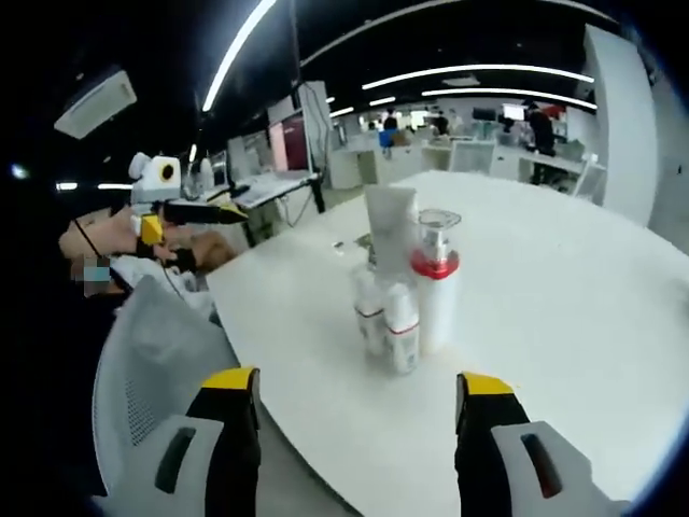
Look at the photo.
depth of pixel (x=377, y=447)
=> Looking through the camera, pixel (x=377, y=447) is about 16.9cm away.
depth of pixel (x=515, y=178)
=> Looking through the camera, pixel (x=515, y=178) is about 175.2cm away.
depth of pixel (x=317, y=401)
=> Looking through the camera, pixel (x=317, y=401) is about 22.4cm away.
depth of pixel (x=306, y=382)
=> Looking through the camera, pixel (x=306, y=382) is about 24.7cm away.
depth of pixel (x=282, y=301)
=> Looking through the camera, pixel (x=282, y=301) is about 39.4cm away.
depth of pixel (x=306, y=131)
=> Looking through the camera, pixel (x=306, y=131) is about 62.9cm away.
